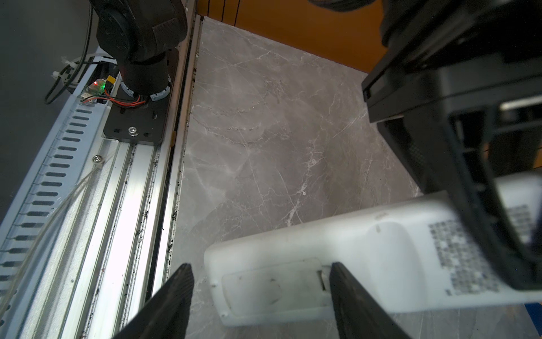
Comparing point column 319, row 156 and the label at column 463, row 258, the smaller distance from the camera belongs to the label at column 463, row 258.
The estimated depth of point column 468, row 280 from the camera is 8.1 cm.
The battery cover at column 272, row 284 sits 10.3 cm from the camera.
